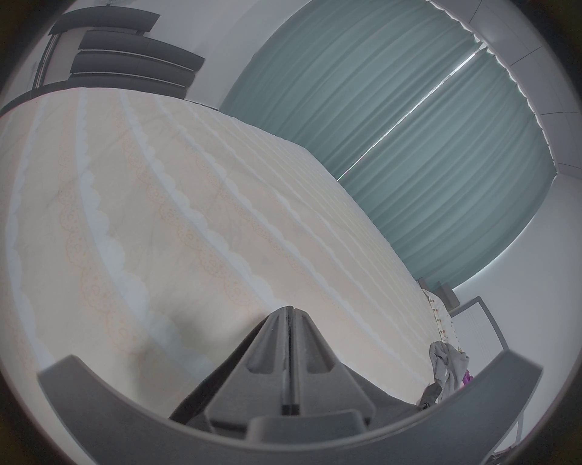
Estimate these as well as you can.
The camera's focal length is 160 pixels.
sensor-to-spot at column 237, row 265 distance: 13.1 cm
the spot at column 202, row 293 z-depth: 9.6 cm
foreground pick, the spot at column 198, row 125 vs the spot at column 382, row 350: the spot at column 382, row 350
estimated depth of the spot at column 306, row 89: 112.1 cm
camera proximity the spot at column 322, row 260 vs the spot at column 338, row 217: the spot at column 322, row 260
